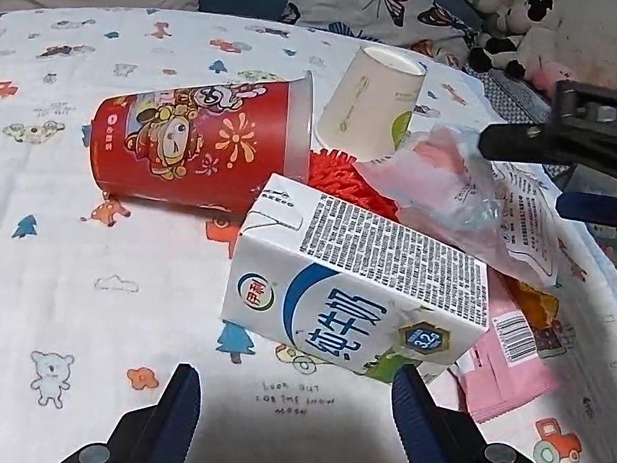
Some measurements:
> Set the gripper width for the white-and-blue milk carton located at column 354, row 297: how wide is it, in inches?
I'd estimate 2.9 in.
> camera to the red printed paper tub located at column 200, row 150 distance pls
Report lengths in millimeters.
I'd estimate 199 mm.
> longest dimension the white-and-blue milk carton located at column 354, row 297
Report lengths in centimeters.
Approximately 10.5 cm.
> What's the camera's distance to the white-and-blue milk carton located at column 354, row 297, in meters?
Looks like 0.166 m.
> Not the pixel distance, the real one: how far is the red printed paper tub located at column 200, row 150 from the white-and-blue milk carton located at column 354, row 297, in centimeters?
approx 10.2 cm
